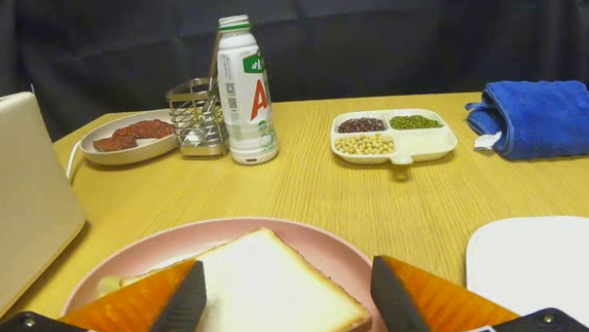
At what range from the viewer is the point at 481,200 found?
11.87 inches

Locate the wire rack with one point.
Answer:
(196, 119)

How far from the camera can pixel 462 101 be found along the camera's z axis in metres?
0.569

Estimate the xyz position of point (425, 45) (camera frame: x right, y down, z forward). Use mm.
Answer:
(295, -302, 669)

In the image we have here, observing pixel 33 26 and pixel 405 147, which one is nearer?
pixel 405 147

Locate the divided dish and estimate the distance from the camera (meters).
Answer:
(394,137), 0.431 meters

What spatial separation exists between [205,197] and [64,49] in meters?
0.802

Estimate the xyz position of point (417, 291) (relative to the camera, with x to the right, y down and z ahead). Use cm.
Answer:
(4.6, 5.6, 11.4)

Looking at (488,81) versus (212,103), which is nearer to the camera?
(212,103)

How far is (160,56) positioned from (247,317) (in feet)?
2.579

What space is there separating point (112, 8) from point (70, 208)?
71.1 cm

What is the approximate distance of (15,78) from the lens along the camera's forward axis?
2.457 feet

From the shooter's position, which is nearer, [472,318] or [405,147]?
[472,318]

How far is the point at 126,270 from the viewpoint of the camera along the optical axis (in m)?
0.224

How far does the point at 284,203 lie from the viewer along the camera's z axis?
349 mm

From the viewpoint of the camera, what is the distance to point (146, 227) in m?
0.319

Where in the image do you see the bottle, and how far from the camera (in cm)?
(245, 94), 39.3 cm

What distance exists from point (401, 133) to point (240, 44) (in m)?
0.248

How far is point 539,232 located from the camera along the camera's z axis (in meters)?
0.227

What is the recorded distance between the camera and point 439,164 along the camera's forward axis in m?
0.380
